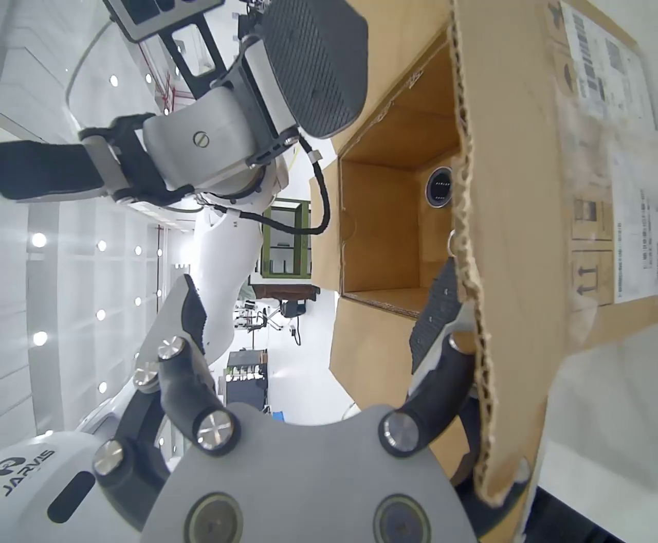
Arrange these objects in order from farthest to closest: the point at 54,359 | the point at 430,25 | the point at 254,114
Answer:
the point at 54,359 → the point at 430,25 → the point at 254,114

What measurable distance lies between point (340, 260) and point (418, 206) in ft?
0.592

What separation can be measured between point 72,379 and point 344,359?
19.692 ft

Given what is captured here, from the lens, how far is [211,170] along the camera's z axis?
0.137m

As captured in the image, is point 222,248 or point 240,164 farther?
point 222,248

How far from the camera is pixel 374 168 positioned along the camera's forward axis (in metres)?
0.416

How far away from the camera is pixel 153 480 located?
58mm

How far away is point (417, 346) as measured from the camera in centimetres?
9.0

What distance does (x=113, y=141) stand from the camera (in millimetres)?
112

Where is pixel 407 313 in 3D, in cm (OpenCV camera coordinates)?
(9.5, 5.7, 26.6)

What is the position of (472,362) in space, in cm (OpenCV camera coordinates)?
(4.4, 2.9, 6.8)

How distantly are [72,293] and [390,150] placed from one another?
232.08 inches

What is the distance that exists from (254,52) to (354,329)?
314 millimetres

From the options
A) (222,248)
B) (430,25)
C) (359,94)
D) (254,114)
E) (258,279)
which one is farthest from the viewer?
(258,279)

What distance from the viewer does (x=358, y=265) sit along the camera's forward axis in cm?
42.1

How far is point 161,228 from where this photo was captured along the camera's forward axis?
22.613 ft

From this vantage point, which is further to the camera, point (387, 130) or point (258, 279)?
point (258, 279)

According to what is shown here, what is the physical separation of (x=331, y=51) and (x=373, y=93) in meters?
0.207

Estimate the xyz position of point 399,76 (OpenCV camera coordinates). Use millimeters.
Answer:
(74, -172, 220)

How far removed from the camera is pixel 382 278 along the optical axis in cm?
43.3

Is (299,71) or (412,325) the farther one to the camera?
(412,325)

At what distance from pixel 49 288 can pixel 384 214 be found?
5571 millimetres

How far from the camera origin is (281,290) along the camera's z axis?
258.5cm
